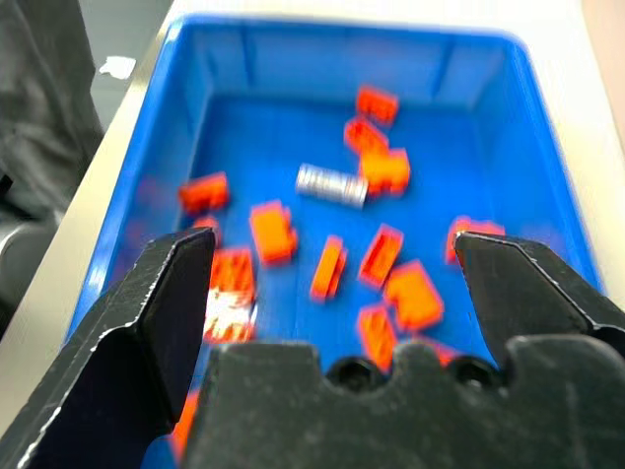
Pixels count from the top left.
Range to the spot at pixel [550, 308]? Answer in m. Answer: roughly 0.065 metres
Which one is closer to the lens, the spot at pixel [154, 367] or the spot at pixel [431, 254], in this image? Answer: the spot at pixel [154, 367]
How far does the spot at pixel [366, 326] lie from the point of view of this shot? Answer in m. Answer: roughly 0.209 metres
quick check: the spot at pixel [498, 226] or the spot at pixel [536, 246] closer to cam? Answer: the spot at pixel [536, 246]
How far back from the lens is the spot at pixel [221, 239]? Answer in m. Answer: roughly 0.237 metres
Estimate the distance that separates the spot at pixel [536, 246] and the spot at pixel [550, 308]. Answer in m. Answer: roughly 0.014 metres
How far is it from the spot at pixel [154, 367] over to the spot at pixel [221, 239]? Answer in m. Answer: roughly 0.179 metres
